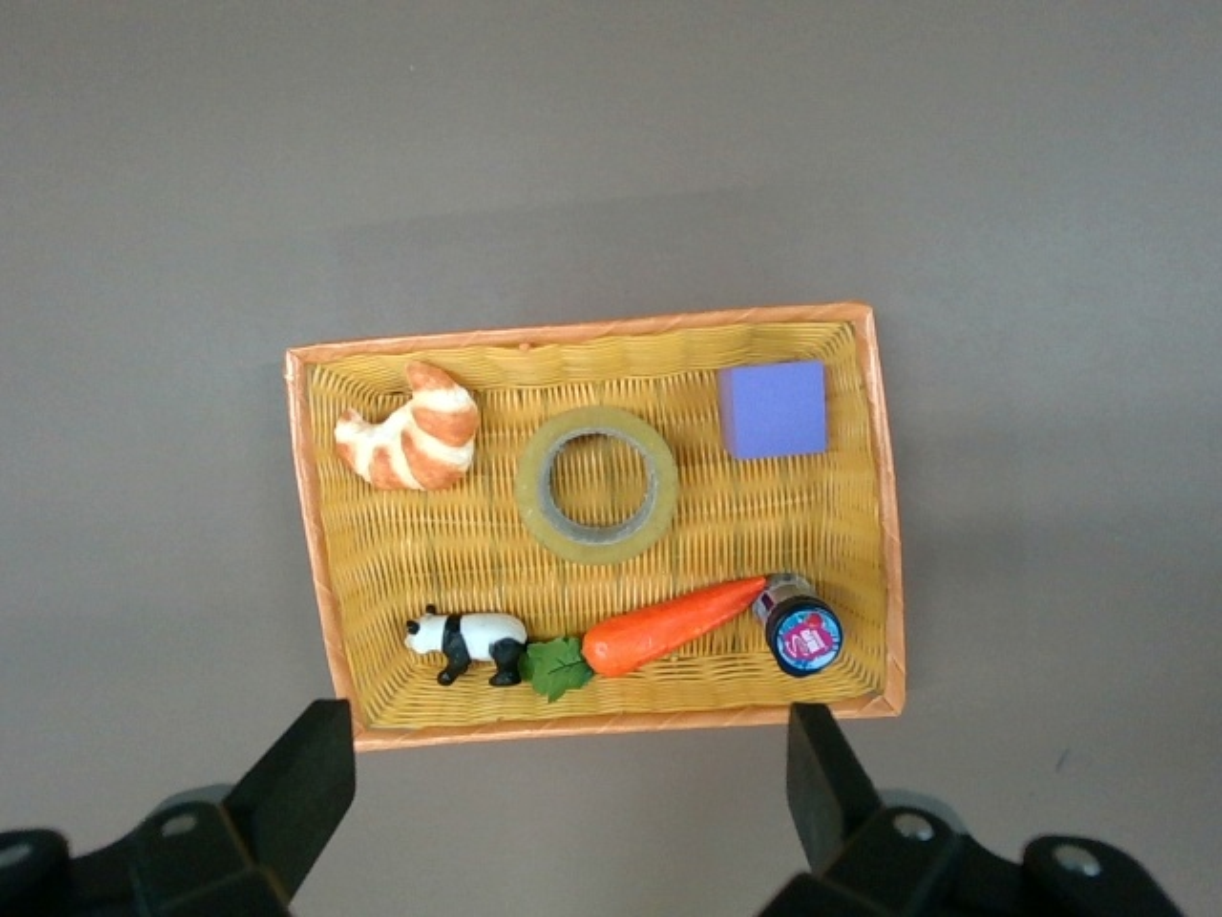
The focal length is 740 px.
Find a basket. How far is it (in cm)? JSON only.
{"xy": [392, 553], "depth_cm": 56.3}
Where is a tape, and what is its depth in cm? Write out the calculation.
Pixel: (579, 543)
Endpoints: (516, 484), (676, 484)
Size in the image = 676 - 516 = 160 px
Actual size ~ 11.1 cm
Distance from the camera = focal length * actual size / size in the image = 740 * 11.1 / 160 = 51.3 cm
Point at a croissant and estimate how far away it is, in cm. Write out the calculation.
Pixel: (422, 447)
Endpoints: (361, 475), (468, 395)
Size in the image = sqrt((468 - 361)**2 + (475 - 395)**2) = 134 px
Actual size ~ 9.5 cm
Distance from the camera = focal length * actual size / size in the image = 740 * 9.5 / 134 = 52.5 cm
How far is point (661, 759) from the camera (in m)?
0.582
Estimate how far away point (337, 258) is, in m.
0.549
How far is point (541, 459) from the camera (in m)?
0.510
